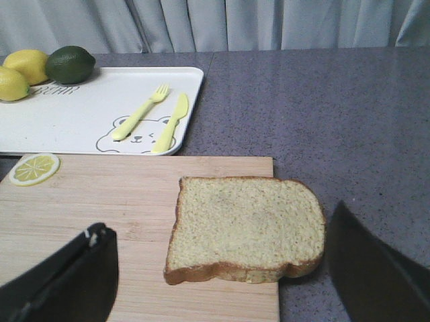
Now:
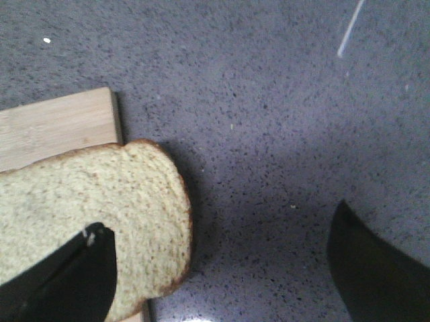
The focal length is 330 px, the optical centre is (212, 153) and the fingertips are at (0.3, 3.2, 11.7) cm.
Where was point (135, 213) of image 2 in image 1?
[287, 216]
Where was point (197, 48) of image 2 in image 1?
[330, 153]
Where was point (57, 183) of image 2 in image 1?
[239, 189]
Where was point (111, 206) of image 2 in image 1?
[271, 209]
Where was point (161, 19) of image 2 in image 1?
[307, 135]
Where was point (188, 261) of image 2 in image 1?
[321, 252]
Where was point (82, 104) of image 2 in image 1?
[254, 162]
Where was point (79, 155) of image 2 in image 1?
[255, 179]
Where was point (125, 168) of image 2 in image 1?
[283, 192]
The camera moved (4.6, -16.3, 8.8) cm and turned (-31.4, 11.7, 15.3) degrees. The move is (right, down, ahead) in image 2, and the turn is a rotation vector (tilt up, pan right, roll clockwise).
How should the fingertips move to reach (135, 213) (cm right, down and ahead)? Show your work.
In image 1: (287, 216)
Lens distortion: small
Without the rotation = (287, 216) rotated by (31.4, -11.7, -15.3) degrees = (209, 17)
Parallax in y = 17 - 213 = -196 px
Pixels from centre = 17 - 153 = -136 px
Depth = (focal length × move down - pixels from centre × move ahead) / parallax = (330 × (-16.3) - (-136) × 8.8) / (-196) = (-5379 - (-1196.8)) / (-196) = -4182.2 / (-196) = 21.3 cm
Right of the camera = (x - centre x) × depth / focal length = (135 - 212) × 21.3 / 330 = -5.0 cm
Down from the camera = (y - centre y) × depth / focal length = (213 - 153) × 21.3 / 330 = 3.9 cm
Offset = (right, down, depth) - fingertips = (-5.0, 3.9, 21.3) - (0.3, 3.2, 11.7) = (-5.3, 0.7, 9.6) cm
Is that point where the fingertips would close? no
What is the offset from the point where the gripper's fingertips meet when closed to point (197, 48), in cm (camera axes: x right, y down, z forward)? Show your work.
In image 1: (330, 153)
Lens distortion: small
Without the rotation = (330, 153) rotated by (31.4, -11.7, -15.3) degrees = (241, -70)
Parallax in y = -70 - 48 = -118 px
Pixels from centre = -70 - 153 = -223 px
Depth = (focal length × move down - pixels from centre × move ahead) / parallax = (330 × (-16.3) - (-223) × 8.8) / (-118) = (-5379 - (-1962.4)) / (-118) = -3416.6 / (-118) = 29.0 cm
Right of the camera = (x - centre x) × depth / focal length = (197 - 212) × 29.0 / 330 = -1.3 cm
Down from the camera = (y - centre y) × depth / focal length = (48 - 153) × 29.0 / 330 = -9.2 cm
Offset = (right, down, depth) - fingertips = (-1.3, -9.2, 29.0) - (0.3, 3.2, 11.7) = (-1.6, -12.4, 17.3) cm
Is that point where the fingertips would close? no
